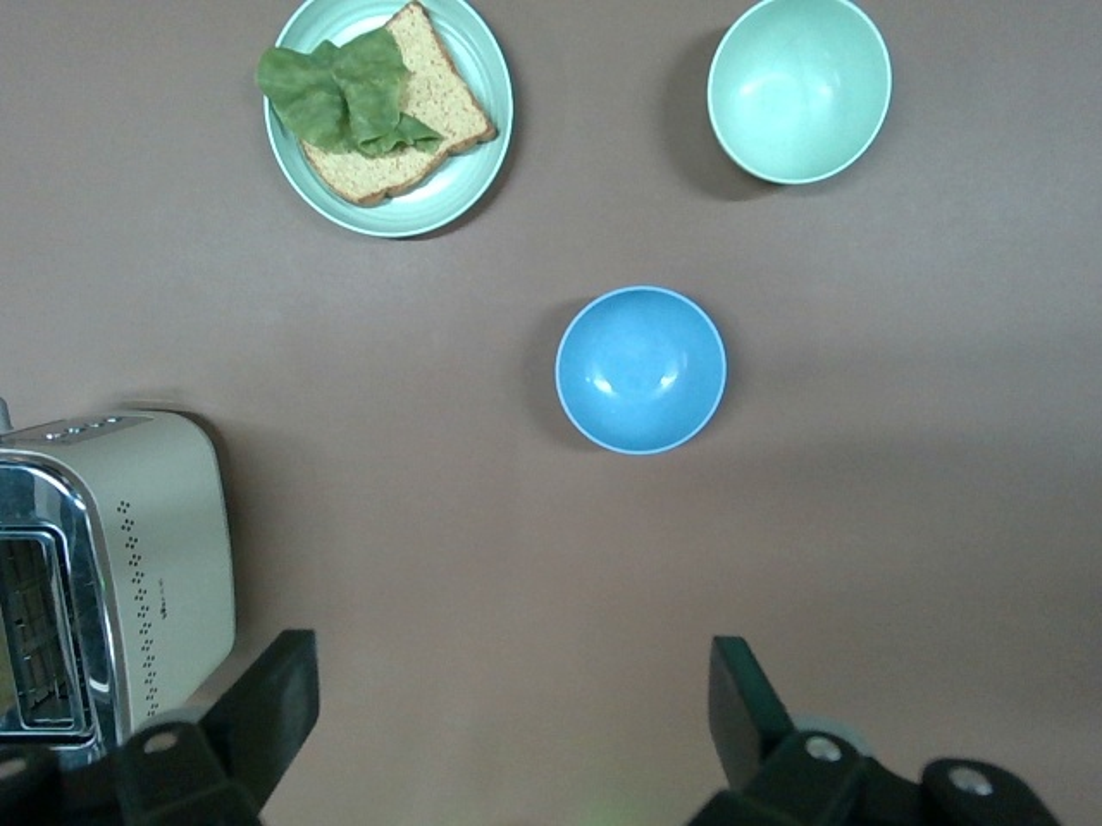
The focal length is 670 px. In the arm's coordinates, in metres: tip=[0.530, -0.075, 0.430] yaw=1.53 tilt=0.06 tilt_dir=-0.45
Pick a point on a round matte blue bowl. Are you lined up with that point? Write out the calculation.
Round matte blue bowl: at (641, 365)
Going straight down, the gripper lands at: (556, 420)
Offset right in the image ≈ 0.074 m
Offset up in the image ≈ 0.048 m
Image right, in the arm's axes = (cos(yaw), sin(yaw)) = (cos(1.53), sin(1.53)) = (0.041, 0.999)
Image up, in the arm's axes = (-sin(yaw), cos(yaw)) = (-0.999, 0.041)
Move = offset right × image right + offset up × image up = 0.074 × (0.041, 0.999) + 0.048 × (-0.999, 0.041) = (-0.045, 0.076) m
Target = tip + move = (0.530, -0.075) + (-0.045, 0.076) = (0.485, 0.001) m
Length of the move = √((-0.045)² + 0.076²) = 0.088 m
Lined up (within 0.02 m)? 0.088 ≥ 0.02, so no
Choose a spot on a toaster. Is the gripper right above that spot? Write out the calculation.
Toaster: at (116, 575)
Going straight down, the gripper lands at: (556, 420)
Offset right in the image ≈ -0.303 m
Offset up in the image ≈ -0.080 m
Image right, in the arm's axes = (cos(yaw), sin(yaw)) = (cos(1.53), sin(1.53)) = (0.041, 0.999)
Image up, in the arm's axes = (-sin(yaw), cos(yaw)) = (-0.999, 0.041)
Move = offset right × image right + offset up × image up = -0.303 × (0.041, 0.999) + (-0.080) × (-0.999, 0.041) = (0.067, -0.306) m
Target = tip + move = (0.530, -0.075) + (0.067, -0.306) = (0.597, -0.381) m
Length of the move = √(0.067² + (-0.306)²) = 0.313 m
Lined up (within 0.02 m)? 0.313 ≥ 0.02, so no
